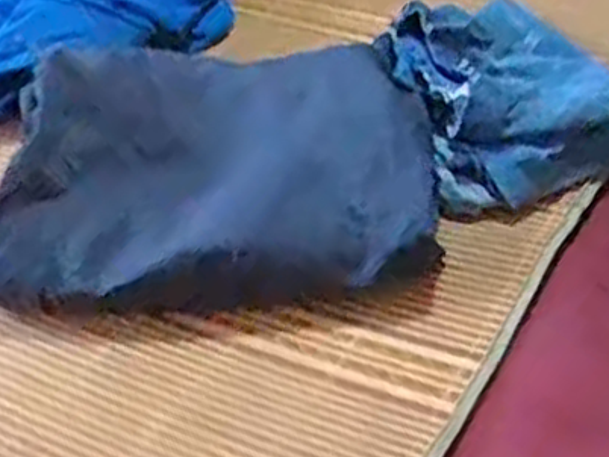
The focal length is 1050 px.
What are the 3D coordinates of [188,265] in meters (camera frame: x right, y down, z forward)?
(-0.072, 0.023, 0.677)

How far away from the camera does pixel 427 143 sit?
0.73 meters

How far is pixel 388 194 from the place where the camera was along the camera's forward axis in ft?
2.15

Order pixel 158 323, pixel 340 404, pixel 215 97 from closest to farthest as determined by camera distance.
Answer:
pixel 340 404, pixel 158 323, pixel 215 97

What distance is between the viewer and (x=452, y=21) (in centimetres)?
80.1

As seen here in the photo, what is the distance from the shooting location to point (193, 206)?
704 millimetres

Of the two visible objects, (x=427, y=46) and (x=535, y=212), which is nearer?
(x=535, y=212)

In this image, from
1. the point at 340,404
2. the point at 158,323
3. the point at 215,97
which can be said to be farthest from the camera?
the point at 215,97

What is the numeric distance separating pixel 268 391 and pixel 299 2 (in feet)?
1.42

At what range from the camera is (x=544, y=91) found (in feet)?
2.41

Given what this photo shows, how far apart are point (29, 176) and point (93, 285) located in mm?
92

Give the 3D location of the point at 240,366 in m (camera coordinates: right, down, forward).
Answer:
(-0.038, 0.083, 0.642)

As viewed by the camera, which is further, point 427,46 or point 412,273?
point 427,46

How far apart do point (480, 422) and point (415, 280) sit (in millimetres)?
99

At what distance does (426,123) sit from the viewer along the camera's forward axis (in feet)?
2.44

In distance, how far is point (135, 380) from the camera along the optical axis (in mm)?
649

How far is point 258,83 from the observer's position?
0.78 meters

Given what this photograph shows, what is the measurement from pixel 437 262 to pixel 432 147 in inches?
3.72

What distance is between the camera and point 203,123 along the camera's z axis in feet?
2.46

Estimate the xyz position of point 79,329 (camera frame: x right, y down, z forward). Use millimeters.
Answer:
(-138, 62, 672)

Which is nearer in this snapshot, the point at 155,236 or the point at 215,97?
the point at 155,236

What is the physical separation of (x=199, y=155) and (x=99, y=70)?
0.330ft

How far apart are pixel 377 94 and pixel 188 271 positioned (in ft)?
0.65
